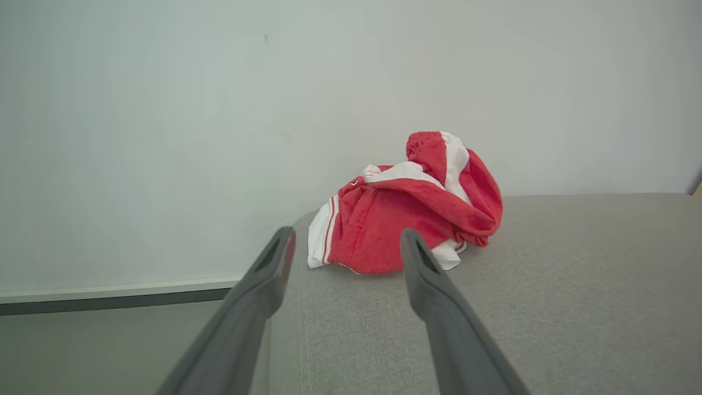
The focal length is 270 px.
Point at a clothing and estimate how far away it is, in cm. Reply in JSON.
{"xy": [417, 219], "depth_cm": 28.8}
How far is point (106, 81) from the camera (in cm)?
42.6
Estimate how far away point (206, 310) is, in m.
0.67
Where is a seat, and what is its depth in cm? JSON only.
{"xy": [575, 274], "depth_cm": 29.5}
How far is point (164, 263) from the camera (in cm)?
62.0
